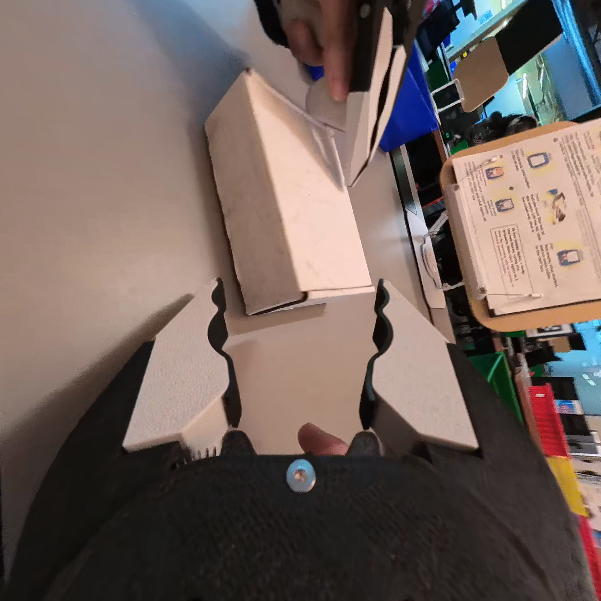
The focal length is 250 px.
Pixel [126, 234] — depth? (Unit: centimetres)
Around 13.8cm

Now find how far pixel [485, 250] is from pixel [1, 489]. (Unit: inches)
Around 22.8in

